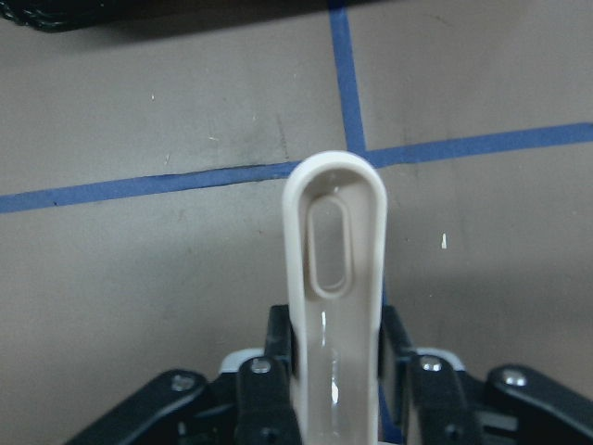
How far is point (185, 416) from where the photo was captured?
0.098 meters

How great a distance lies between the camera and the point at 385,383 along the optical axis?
13.7 centimetres

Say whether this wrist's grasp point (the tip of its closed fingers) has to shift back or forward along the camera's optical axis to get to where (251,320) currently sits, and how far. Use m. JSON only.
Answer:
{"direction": "forward", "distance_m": 0.075}

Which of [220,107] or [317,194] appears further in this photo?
[220,107]

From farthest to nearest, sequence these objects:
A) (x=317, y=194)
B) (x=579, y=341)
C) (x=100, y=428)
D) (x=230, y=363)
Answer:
1. (x=579, y=341)
2. (x=317, y=194)
3. (x=230, y=363)
4. (x=100, y=428)

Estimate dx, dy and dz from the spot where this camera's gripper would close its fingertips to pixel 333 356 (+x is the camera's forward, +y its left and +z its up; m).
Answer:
(0.007, 0.000, -0.013)

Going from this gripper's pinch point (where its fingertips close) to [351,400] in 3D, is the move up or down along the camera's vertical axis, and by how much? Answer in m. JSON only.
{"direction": "down", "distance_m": 0.031}

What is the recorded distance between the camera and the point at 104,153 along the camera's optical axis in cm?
24.0

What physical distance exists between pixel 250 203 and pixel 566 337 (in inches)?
7.10

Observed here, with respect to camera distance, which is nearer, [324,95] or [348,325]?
[348,325]

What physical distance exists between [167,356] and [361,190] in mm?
160

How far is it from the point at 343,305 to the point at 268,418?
0.079 meters

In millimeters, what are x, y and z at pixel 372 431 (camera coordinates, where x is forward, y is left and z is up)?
(168, -27, -82)

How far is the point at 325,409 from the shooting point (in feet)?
0.566

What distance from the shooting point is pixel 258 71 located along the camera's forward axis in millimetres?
235

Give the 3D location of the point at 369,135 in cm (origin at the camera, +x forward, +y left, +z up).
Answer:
(23.1, -3.5, 4.6)

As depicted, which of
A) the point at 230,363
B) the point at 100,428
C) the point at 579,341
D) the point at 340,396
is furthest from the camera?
the point at 579,341

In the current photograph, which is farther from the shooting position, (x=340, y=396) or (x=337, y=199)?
(x=340, y=396)

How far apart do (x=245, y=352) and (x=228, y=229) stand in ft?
0.383

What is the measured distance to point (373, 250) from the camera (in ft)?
0.463

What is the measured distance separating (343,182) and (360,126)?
0.338ft

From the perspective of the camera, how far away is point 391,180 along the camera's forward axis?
0.231m

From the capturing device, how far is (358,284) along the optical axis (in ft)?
0.493

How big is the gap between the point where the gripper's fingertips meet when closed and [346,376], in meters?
0.023

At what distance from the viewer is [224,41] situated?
0.774 feet

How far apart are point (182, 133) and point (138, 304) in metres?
0.097

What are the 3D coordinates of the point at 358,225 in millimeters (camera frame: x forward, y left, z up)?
(143, -18, -2)
